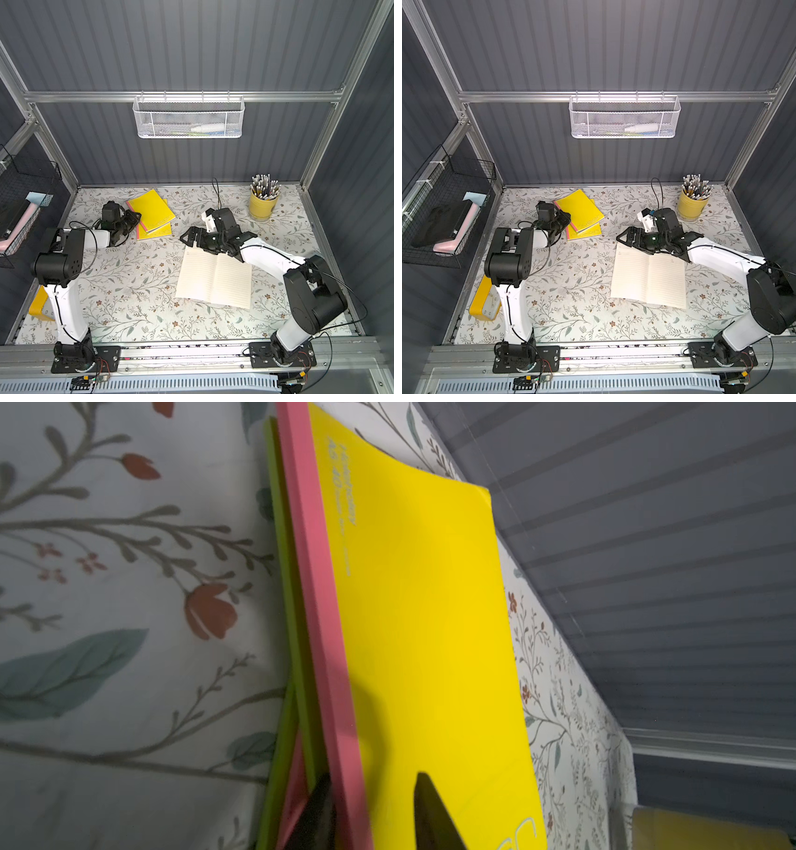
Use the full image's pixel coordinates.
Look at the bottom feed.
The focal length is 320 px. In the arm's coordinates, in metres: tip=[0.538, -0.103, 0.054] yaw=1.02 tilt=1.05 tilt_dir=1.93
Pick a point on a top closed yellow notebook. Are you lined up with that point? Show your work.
Top closed yellow notebook: pixel (426, 622)
Where the gripper would land if it went straight down: (369, 788)
Offset right in the picture ≈ 0.037 m
Offset up in the picture ≈ 0.057 m
Picture right, in the arm's axes = (cos(yaw), sin(yaw)) = (cos(1.02), sin(1.02)) = (0.523, 0.852)
Picture up, in the arm's axes = (-sin(yaw), cos(yaw)) = (-0.852, 0.523)
Move = offset right · picture right + offset up · picture up = 0.037 · (0.523, 0.852) + 0.057 · (-0.852, 0.523) = (-0.029, 0.061) m
New position = tip + move = (0.538, -0.103) + (-0.029, 0.061) = (0.509, -0.042) m
Distance to move = √((-0.029)² + 0.061²) = 0.068 m
Lined up (within 0.02 m)? 0.068 ≥ 0.02, so no
